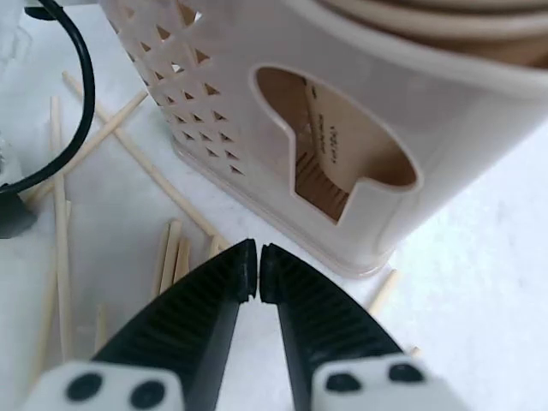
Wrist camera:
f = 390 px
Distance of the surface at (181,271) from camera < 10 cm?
no
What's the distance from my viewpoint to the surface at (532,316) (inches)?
The depth is 8 in.
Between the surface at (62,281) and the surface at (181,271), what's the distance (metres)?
Straight line: 0.06 m.
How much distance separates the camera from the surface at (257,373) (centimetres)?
Somewhere near 19 cm.
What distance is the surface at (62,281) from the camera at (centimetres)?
The depth is 21 cm.
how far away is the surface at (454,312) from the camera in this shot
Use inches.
8 in.
